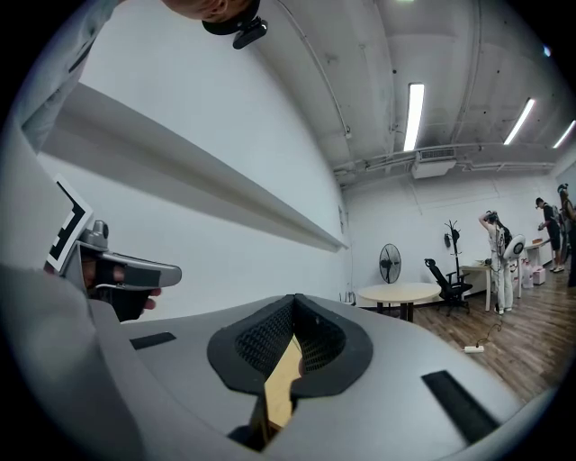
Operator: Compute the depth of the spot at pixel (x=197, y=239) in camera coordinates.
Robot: 48.1 cm
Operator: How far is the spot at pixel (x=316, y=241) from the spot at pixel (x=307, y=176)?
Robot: 80.1 cm
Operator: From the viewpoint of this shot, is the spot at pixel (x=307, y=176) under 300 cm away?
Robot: Yes
